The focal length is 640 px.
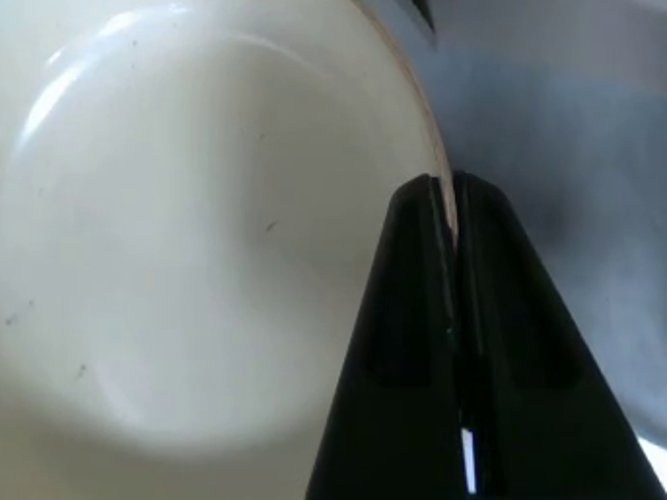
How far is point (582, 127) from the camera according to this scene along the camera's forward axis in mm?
812

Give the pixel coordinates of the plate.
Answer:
(148,191)

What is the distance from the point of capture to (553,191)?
2.764 ft

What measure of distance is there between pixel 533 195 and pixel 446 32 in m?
0.254

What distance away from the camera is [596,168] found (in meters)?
0.818

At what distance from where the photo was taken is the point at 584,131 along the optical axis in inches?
31.97

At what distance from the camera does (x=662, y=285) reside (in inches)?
32.37

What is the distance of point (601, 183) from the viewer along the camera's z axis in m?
0.820

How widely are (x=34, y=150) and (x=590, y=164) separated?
0.718 m

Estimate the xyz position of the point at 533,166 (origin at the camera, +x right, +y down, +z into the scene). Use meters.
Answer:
(0.275, -0.115, 0.843)

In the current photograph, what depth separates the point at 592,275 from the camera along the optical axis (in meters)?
0.849

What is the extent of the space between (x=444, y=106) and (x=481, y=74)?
0.066 meters

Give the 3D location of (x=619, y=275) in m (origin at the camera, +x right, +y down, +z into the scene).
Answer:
(0.393, 0.036, 0.837)

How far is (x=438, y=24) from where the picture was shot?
0.823 metres
